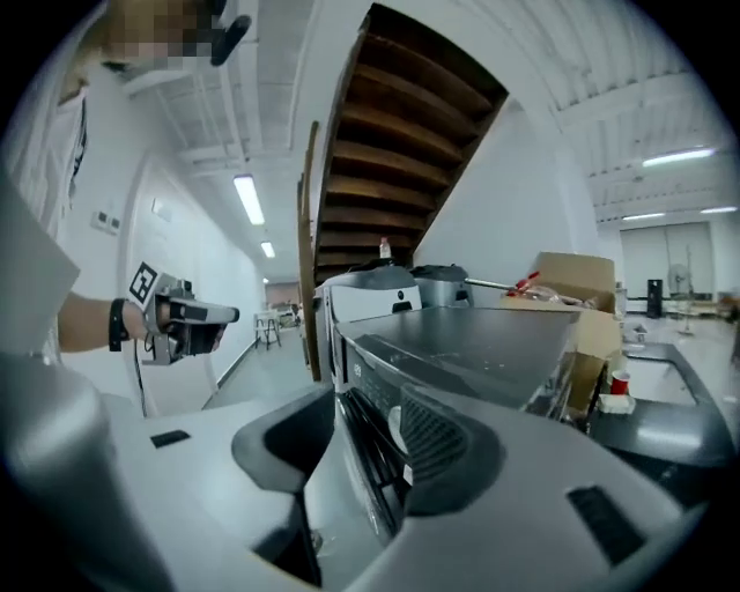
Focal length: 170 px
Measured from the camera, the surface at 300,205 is 1.71 metres away.
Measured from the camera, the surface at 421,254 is 2.03 metres away.
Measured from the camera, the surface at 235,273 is 2.68 metres away.
